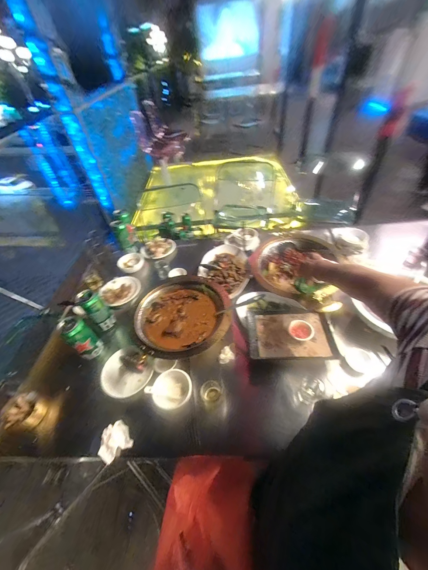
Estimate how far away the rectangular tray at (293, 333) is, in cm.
72.5
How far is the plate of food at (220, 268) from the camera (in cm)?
100.2
